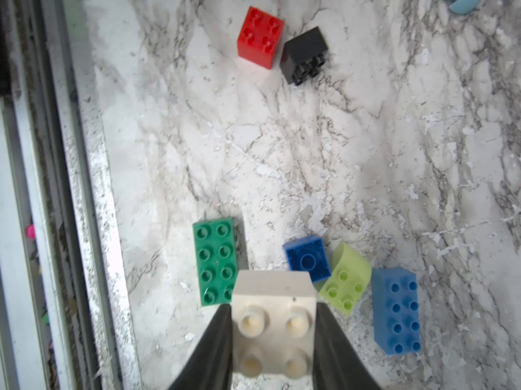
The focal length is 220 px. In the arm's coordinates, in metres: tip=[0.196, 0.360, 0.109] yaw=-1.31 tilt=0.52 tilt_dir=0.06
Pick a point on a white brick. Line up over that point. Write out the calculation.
White brick: at (274, 323)
Spot straight below the gripper: (268, 318)
Offset right in the picture ~ 0.000 m
Offset up in the picture ~ 0.005 m (measured parallel to the ground, though from here the point appears below the landing spot)
Picture right, in the arm's axes = (cos(yaw), sin(yaw)) = (cos(-1.31), sin(-1.31)) = (0.258, -0.966)
Picture up, in the arm's axes = (-sin(yaw), cos(yaw)) = (0.966, 0.258)
Move = offset right * picture right + offset up * picture up = 0.000 * (0.258, -0.966) + 0.005 * (0.966, 0.258) = (0.005, 0.001) m
Target = tip + move = (0.196, 0.360) + (0.005, 0.001) = (0.201, 0.361) m
Length of the move = sqrt(0.005**2 + 0.001**2) = 0.005 m
Lined up before the move (within 0.02 m)? 0.005 < 0.02, so yes
